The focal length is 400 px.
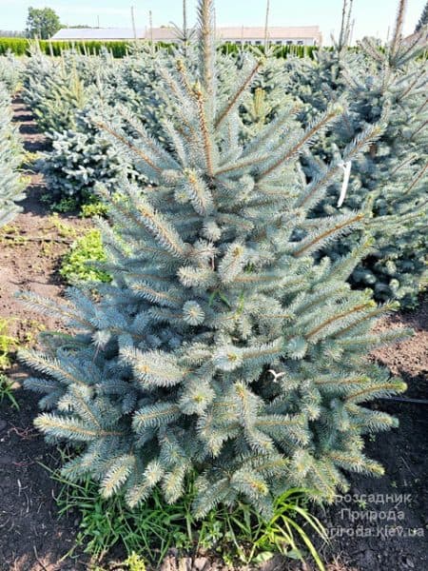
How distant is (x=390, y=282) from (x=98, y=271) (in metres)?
3.34

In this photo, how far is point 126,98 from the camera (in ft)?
32.5

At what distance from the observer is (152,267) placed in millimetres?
2373

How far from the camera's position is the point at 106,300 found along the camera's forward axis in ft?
9.37

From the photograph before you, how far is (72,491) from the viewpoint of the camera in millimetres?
2676

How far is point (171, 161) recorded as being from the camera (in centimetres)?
220

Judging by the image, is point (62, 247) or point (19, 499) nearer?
point (19, 499)

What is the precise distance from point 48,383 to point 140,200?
1.46m

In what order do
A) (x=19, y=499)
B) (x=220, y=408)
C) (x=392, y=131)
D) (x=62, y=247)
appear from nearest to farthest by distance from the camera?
(x=220, y=408)
(x=19, y=499)
(x=392, y=131)
(x=62, y=247)

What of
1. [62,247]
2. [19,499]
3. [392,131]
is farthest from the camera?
[62,247]

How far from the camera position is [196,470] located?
99.2 inches

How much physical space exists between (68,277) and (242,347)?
3.01 metres

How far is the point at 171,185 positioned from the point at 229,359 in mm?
1013

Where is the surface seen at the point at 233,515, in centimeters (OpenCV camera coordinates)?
(12, 143, 250)

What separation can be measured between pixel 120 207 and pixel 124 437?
4.38 feet

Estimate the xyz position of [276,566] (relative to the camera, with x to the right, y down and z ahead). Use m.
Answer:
(0.38, 1.70, 2.42)

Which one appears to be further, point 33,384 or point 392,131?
point 392,131

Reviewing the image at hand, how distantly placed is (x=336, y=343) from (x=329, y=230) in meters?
0.68

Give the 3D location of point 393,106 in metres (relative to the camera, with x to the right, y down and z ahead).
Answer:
(1.93, -1.93, 4.31)

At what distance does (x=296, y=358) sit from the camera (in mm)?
2283

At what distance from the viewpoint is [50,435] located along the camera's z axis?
2461 millimetres

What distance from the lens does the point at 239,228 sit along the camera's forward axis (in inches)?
84.4

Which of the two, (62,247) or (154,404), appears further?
(62,247)
